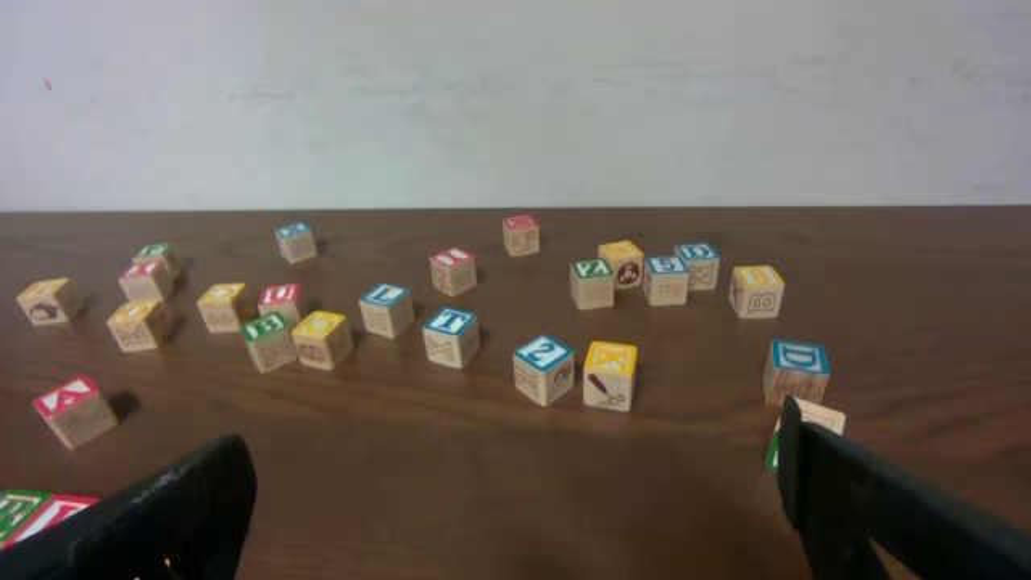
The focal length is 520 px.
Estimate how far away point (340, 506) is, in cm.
28.6
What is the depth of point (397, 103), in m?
0.592
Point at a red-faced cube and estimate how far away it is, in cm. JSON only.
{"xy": [281, 297], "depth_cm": 42.4}
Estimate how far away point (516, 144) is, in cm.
59.7
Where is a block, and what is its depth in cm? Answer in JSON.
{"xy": [542, 360], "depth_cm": 33.4}
